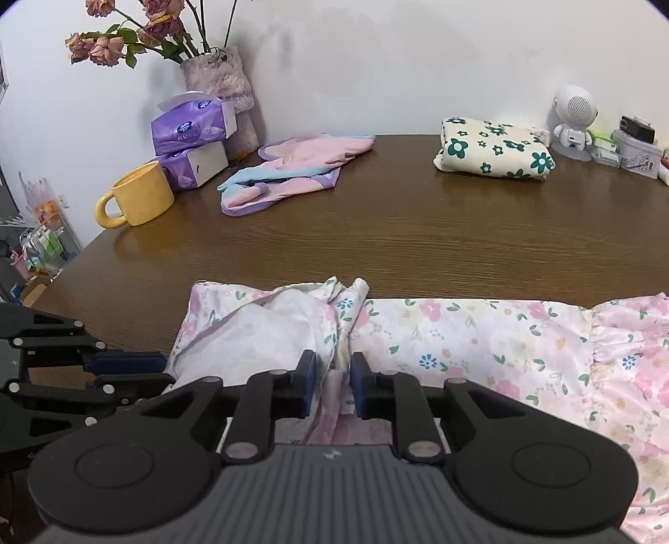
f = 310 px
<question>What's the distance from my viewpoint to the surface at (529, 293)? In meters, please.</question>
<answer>0.200 meters</answer>
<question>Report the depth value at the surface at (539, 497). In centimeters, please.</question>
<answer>3.5 centimeters</answer>
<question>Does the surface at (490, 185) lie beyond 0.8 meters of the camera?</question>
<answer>No</answer>
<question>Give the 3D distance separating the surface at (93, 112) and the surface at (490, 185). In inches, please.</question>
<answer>46.0 inches</answer>
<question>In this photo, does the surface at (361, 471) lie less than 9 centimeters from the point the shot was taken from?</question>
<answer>Yes</answer>
